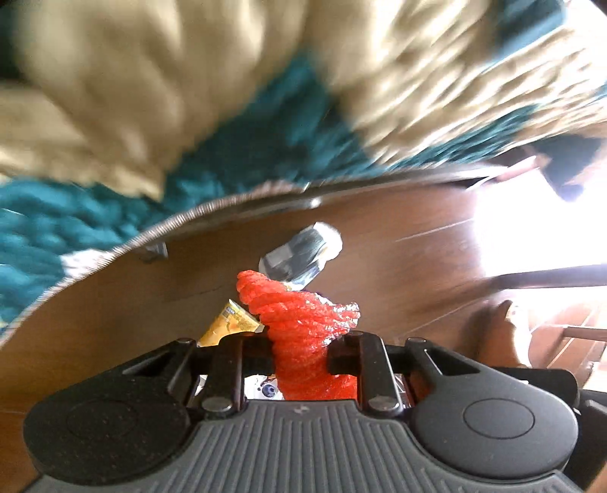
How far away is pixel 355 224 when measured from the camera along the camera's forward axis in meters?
0.418

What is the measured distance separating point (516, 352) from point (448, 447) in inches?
19.75

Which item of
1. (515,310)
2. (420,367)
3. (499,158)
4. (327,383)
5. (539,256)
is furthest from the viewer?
(539,256)

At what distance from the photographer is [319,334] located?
10.8cm

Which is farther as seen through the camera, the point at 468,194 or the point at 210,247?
the point at 468,194

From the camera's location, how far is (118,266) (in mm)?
350

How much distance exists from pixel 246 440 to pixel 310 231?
34.8 centimetres

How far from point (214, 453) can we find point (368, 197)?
42.1cm

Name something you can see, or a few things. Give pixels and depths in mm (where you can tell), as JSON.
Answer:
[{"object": "bunched red mesh net", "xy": [304, 322]}, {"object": "dark silver wrapper", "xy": [304, 254], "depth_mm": 367}, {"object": "wooden floor", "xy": [398, 258], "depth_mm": 426}, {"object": "yellow wrapper", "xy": [231, 322], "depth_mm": 321}]

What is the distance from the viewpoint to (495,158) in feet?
1.176

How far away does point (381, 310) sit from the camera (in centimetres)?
41.1

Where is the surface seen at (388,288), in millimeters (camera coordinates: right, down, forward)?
(134, 56, 417)

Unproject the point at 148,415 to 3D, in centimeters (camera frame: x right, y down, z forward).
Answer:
(-3.6, 3.8, 5.1)

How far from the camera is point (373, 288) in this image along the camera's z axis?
1.353 feet

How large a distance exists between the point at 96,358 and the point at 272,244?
0.327 meters

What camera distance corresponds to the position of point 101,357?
1.076 ft

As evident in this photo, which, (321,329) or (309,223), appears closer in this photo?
(321,329)

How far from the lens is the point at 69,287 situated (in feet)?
1.082
